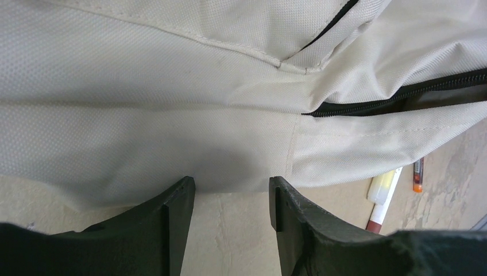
Moving the student bag at (173, 115) horizontally to reach the yellow highlighter at (384, 186): right or left?
(A) right
(B) left
-> A
In camera depth, does carrying the student bag at (173, 115) to the yellow highlighter at (384, 186) take it farther from the lens or closer to the lens?
(A) closer
(B) farther
-> B
relative to the yellow highlighter at (384, 186), is the student bag at (173, 115) down or up in the photo
(A) up
(B) down
-> A
